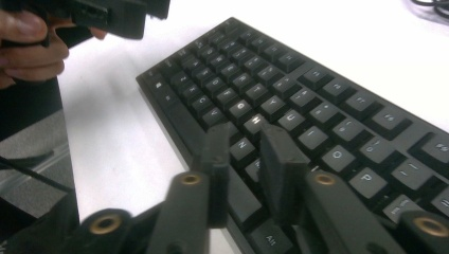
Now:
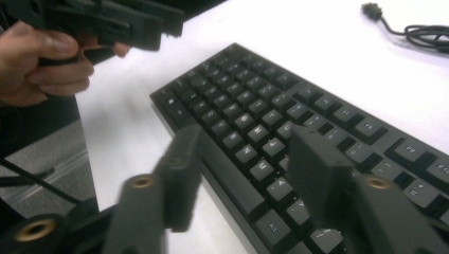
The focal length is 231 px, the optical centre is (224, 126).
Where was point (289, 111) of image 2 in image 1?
[293, 98]
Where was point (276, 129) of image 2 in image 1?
[278, 119]
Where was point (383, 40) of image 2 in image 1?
[407, 12]
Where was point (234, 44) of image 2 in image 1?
[231, 19]
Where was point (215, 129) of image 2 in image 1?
[207, 118]
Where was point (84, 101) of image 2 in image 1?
[66, 82]
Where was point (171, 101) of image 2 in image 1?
[158, 84]
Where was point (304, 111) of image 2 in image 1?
[311, 98]
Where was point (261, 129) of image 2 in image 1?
[259, 119]
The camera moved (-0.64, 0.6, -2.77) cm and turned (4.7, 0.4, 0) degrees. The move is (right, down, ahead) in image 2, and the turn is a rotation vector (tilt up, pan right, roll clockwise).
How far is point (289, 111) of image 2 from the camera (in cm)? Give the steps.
Match in image 1: (293, 98)
Lens distortion: small
With the camera's turn undone = (293, 98) rotated by (-4.7, -0.4, 0) degrees = (291, 117)
Parallax in y = 117 − 111 = 6 px, too small to triangulate
Depth ≈ 19.2 cm
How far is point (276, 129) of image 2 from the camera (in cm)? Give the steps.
Match in image 1: (278, 119)
Lens distortion: small
With the camera's turn undone = (278, 119) rotated by (-4.7, -0.4, 0) degrees = (276, 138)
Parallax in y = 138 − 129 = 9 px, too small to triangulate
Depth ≈ 18.7 cm
